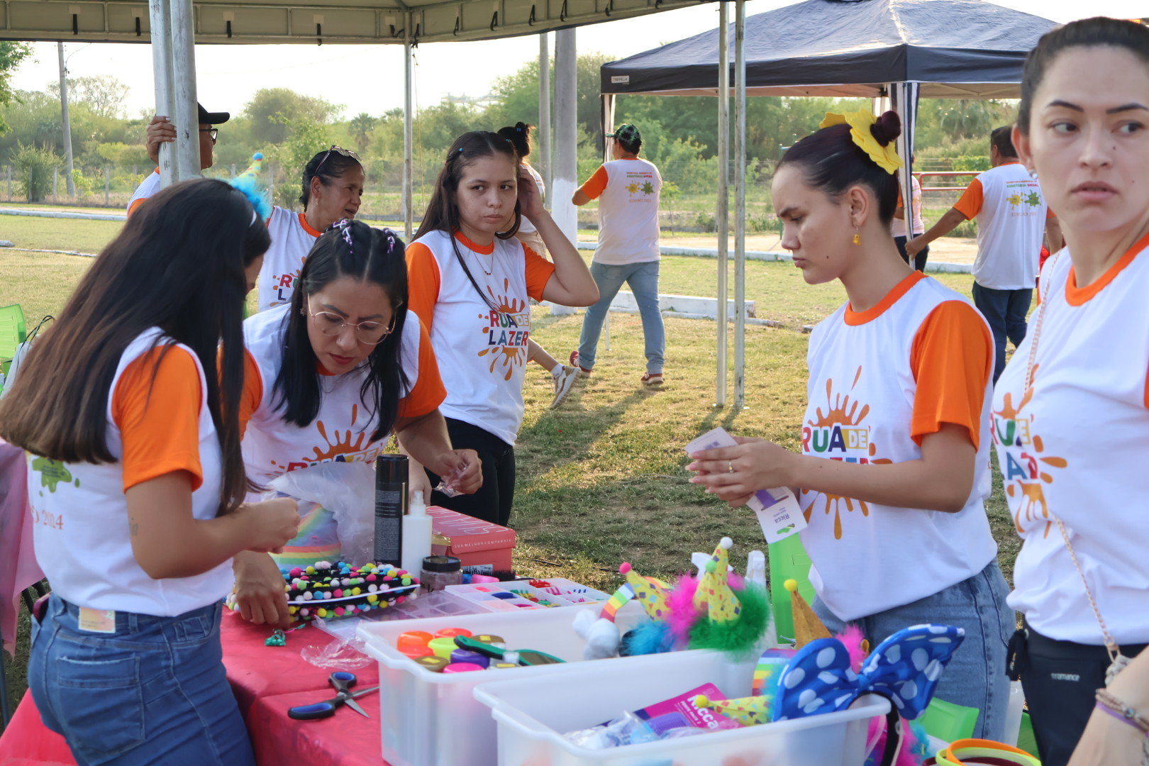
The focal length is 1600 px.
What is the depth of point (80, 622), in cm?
200.5
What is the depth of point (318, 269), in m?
2.52
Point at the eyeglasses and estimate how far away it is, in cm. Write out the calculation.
Position in the image: (361, 328)
Opposite edges: (307, 311), (392, 332)
Size in the image = sqrt((392 - 307)**2 + (332 - 311)**2) = 88 px
Actual size ~ 13.7 cm
Distance from the camera = focal length * actual size / size in the image = 1600 * 13.7 / 88 = 249.1 cm
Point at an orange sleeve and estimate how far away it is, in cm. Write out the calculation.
Position in the image: (950, 370)
Opposite edges: (939, 430), (958, 301)
Size in the image = sqrt((958 - 939)**2 + (430 - 301)**2) = 130 px
Actual size ~ 16.3 cm
Distance from the camera = focal length * actual size / size in the image = 1600 * 16.3 / 130 = 200.6 cm
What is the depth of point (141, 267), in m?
2.01
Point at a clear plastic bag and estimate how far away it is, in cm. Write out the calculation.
Position in the image: (339, 502)
Opposite edges: (307, 467), (374, 547)
Size in the image = sqrt((374 - 307)**2 + (547 - 467)**2) = 104 px
Actual size ~ 16.5 cm
Distance from the camera = focal length * actual size / size in the image = 1600 * 16.5 / 104 = 253.8 cm
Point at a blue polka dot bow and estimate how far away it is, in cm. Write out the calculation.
Position in the image: (878, 675)
Opposite edges: (774, 698), (961, 643)
Size in the image = sqrt((961 - 774)**2 + (698 - 643)**2) = 195 px
Actual size ~ 20.5 cm
Distance from the camera = focal length * actual size / size in the image = 1600 * 20.5 / 195 = 168.2 cm
